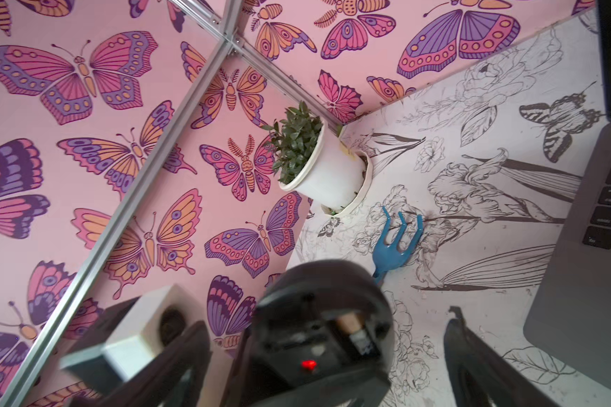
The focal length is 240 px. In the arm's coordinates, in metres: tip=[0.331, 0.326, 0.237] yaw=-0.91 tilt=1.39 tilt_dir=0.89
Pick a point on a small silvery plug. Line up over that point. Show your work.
Small silvery plug: pixel (360, 337)
Going straight down, the gripper lands at: (326, 334)
Gap right in the image ≈ 0.007 m
Gap up in the image ≈ -0.001 m
Image right, in the arm's axes = (cos(yaw), sin(yaw)) = (cos(-0.91), sin(-0.91)) = (0.614, -0.790)
Image up, in the arm's axes = (-sin(yaw), cos(yaw)) = (0.790, 0.614)
Move = gap right × image right + gap up × image up = 0.007 × (0.614, -0.790) + (-0.001) × (0.790, 0.614) = (0.004, -0.006) m
Goal = tip + move = (0.331, 0.326) + (0.004, -0.006) = (0.335, 0.320) m
Distance to move = √(0.004² + (-0.006)²) = 0.007 m
Lined up before the move (within 0.02 m)? 0.007 < 0.02, so yes
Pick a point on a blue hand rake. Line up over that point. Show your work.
Blue hand rake: pixel (395, 241)
Going straight down, the gripper lands at: (326, 334)
Gap right in the image ≈ -0.088 m, ignoring height (the point only appears right of the landing spot because of the viewpoint)
Gap up in the image ≈ 0.200 m
Image right, in the arm's axes = (cos(yaw), sin(yaw)) = (cos(-0.91), sin(-0.91)) = (0.614, -0.790)
Image up, in the arm's axes = (-sin(yaw), cos(yaw)) = (0.790, 0.614)
Move = gap right × image right + gap up × image up = -0.088 × (0.614, -0.790) + 0.200 × (0.790, 0.614) = (0.104, 0.192) m
Goal = tip + move = (0.331, 0.326) + (0.104, 0.192) = (0.435, 0.518) m
Distance to move = √(0.104² + 0.192²) = 0.218 m
Lined up before the move (within 0.02 m)? 0.218 ≥ 0.02, so no
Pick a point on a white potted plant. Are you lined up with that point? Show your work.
White potted plant: pixel (315, 164)
Going straight down, the gripper lands at: (326, 334)
Gap right in the image ≈ -0.138 m
Gap up in the image ≈ 0.337 m
Image right, in the arm's axes = (cos(yaw), sin(yaw)) = (cos(-0.91), sin(-0.91)) = (0.614, -0.790)
Image up, in the arm's axes = (-sin(yaw), cos(yaw)) = (0.790, 0.614)
Move = gap right × image right + gap up × image up = -0.138 × (0.614, -0.790) + 0.337 × (0.790, 0.614) = (0.181, 0.316) m
Goal = tip + move = (0.331, 0.326) + (0.181, 0.316) = (0.512, 0.642) m
Distance to move = √(0.181² + 0.316²) = 0.364 m
Lined up (within 0.02 m)? 0.364 ≥ 0.02, so no
